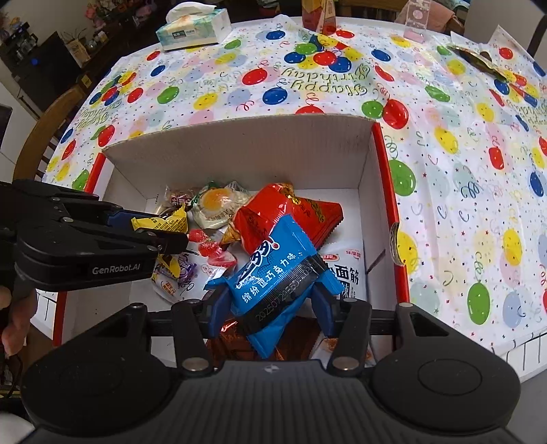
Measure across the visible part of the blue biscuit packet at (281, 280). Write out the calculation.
Real size ≈ 6.0 cm
Endpoints: (237, 320), (316, 250)
Size in pixels = √((316 − 237)² + (320 − 250)²) = 106 px
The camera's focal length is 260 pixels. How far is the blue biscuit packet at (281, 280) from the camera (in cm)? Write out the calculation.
Depth = focal length × real size ÷ size in pixels = 260 × 6.0 ÷ 106 = 14.7 cm
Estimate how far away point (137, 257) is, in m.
0.125
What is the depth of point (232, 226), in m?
0.235
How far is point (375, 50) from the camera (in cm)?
38.5
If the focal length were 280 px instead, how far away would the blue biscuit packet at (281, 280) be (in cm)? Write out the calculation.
Depth = focal length × real size ÷ size in pixels = 280 × 6.0 ÷ 106 = 15.8 cm
